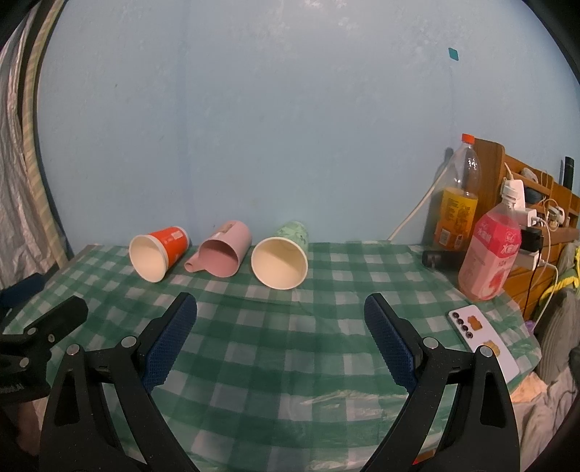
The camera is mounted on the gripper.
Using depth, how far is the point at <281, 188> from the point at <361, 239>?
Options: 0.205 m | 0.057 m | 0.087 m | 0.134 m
0.205 m
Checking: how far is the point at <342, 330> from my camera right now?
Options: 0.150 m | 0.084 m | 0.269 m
0.269 m
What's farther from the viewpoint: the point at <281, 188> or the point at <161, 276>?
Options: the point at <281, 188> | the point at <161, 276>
the point at <281, 188>
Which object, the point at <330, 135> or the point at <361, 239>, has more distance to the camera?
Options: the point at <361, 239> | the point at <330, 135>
the point at <361, 239>
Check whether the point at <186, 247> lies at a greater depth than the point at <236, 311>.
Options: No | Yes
Yes
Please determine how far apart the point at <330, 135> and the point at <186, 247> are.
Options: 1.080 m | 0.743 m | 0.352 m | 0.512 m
0.352 m
